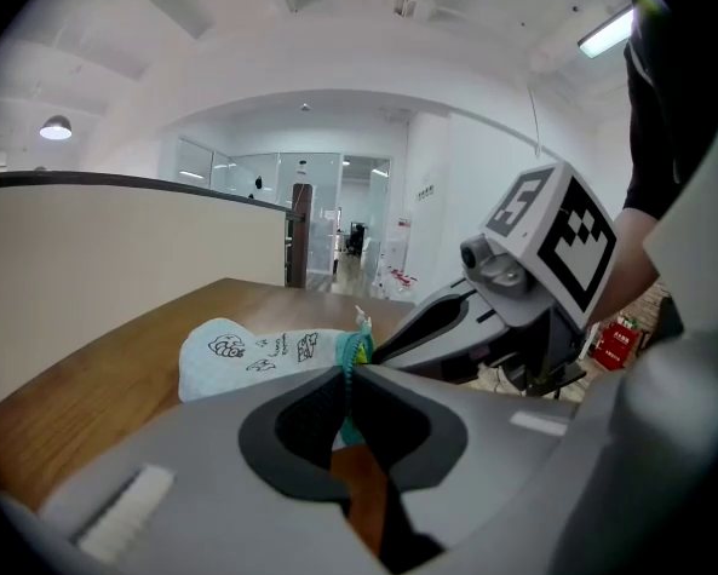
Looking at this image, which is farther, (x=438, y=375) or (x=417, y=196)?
(x=417, y=196)

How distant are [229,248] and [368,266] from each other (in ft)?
11.038

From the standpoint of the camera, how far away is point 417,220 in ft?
7.569

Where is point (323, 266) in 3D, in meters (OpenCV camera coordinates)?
(-0.724, -0.425, 3.683)

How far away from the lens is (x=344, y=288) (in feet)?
10.169

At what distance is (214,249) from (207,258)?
0.040 m

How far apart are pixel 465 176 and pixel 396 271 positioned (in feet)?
4.098

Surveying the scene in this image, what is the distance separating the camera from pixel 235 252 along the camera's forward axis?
21.99 inches

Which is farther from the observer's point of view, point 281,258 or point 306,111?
point 306,111

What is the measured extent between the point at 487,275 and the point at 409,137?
378.9 cm

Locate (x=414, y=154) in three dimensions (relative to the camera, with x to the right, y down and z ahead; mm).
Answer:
(917, -2114, 2443)

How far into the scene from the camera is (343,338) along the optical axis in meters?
0.126

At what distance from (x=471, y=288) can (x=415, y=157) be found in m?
3.125

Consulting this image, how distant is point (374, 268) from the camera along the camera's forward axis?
370.0cm

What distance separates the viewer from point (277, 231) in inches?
35.13

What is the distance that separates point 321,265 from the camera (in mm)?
3675

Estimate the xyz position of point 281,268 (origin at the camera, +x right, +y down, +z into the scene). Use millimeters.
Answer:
(-453, -112, 1006)

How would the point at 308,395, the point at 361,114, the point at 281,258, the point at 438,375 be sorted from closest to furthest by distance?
the point at 308,395, the point at 438,375, the point at 281,258, the point at 361,114

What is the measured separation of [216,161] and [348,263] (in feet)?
11.872

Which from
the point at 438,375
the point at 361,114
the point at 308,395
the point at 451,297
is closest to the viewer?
the point at 308,395

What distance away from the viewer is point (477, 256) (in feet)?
0.399

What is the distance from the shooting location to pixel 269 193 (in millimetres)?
3140
